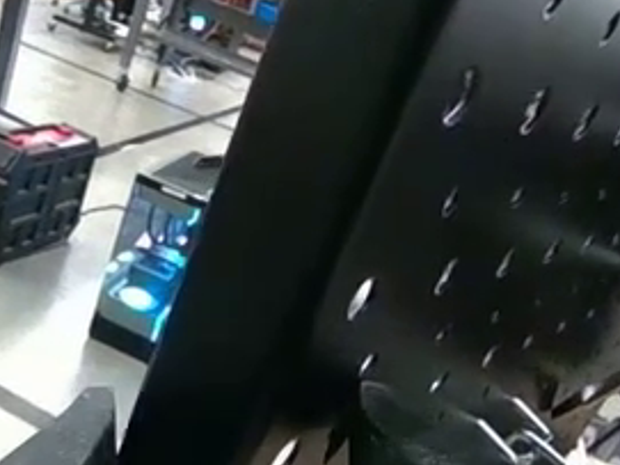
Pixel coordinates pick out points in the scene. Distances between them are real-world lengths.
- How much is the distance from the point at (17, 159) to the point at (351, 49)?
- Approx. 2.14 m
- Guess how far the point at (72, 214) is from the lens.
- Approx. 2.41 m
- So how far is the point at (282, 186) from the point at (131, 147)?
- Approx. 3.59 m
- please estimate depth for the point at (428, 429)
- Approx. 0.09 m
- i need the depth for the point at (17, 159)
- Approx. 2.04 m
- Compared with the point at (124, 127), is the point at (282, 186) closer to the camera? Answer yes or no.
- Yes
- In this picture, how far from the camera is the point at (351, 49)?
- Approx. 0.08 m
